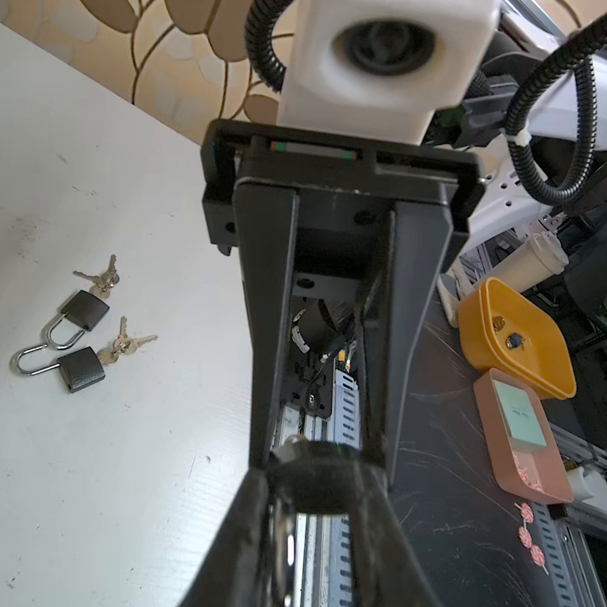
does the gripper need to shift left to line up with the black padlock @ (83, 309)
Yep
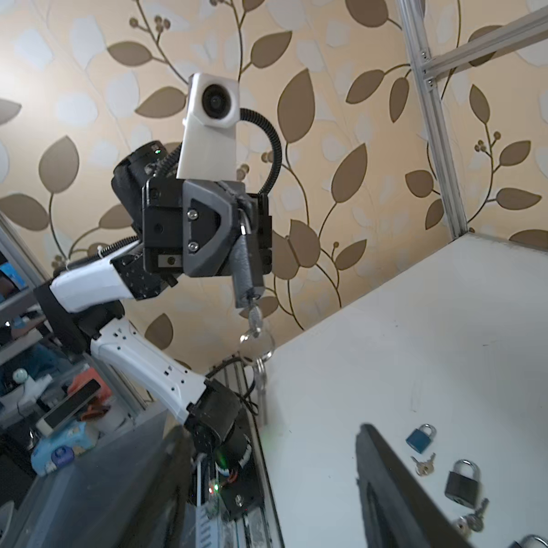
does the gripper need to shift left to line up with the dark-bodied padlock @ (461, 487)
Nope
